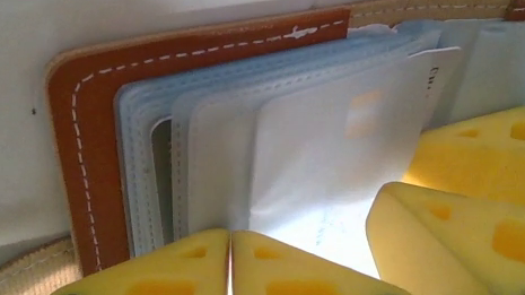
Up-down offset from the TCP line to the open holder at (87, 141), per the wrist camera? Give it in mm. Leave out the unit. Use signs: + is down.

-32

How far must the arm move sideways so the gripper is aligned with the open holder at (87, 141)? Give it in mm. Leave out the unit. Positive means right.

-24

